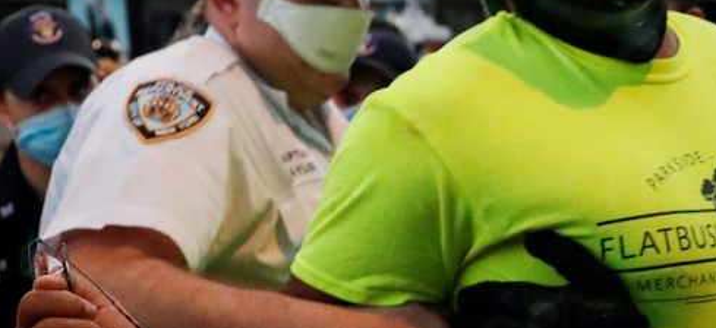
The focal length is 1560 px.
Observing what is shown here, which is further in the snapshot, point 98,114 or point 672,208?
point 98,114

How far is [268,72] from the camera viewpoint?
10.8 ft

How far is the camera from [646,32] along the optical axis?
222 cm

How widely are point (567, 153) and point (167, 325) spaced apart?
2.67 feet

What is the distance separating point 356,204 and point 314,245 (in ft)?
0.36

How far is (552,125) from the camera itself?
211 cm

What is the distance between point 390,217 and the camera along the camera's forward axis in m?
2.07

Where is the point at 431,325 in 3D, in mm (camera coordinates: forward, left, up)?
(2133, -100, -221)

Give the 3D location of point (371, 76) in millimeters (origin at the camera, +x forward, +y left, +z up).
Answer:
(5883, -50, 328)

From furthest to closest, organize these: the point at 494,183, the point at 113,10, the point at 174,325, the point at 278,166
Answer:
the point at 113,10, the point at 278,166, the point at 174,325, the point at 494,183

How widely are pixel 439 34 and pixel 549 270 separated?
25.1m

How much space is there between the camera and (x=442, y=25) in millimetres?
31827

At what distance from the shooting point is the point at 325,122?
11.5 feet

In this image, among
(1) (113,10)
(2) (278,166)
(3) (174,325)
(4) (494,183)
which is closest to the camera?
(4) (494,183)

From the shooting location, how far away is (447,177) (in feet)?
6.79

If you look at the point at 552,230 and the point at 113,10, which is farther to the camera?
the point at 113,10

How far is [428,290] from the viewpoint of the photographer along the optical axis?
2144 millimetres

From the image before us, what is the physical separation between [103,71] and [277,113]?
125 inches

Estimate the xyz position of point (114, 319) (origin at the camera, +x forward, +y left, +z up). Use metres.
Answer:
(1.83, 0.28, -0.18)

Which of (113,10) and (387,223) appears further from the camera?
(113,10)

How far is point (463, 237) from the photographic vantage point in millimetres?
2115

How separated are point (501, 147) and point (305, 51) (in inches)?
49.4

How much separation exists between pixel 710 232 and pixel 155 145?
3.73ft
